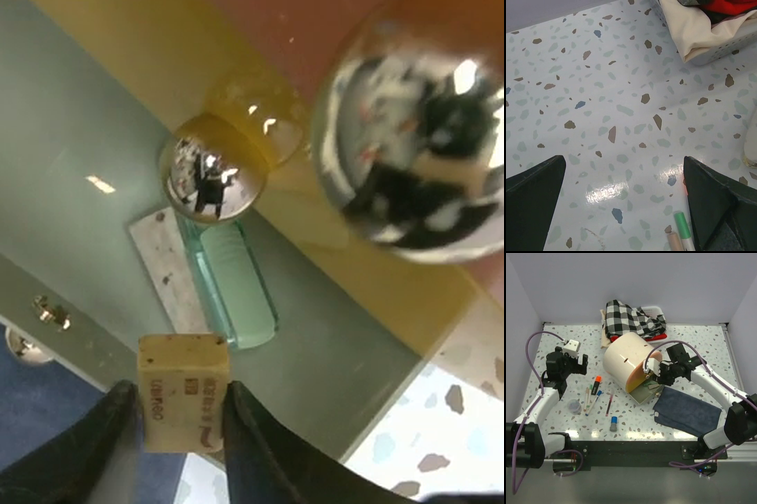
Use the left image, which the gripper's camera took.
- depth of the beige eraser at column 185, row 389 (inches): 5.2
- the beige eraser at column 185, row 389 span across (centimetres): 2.1
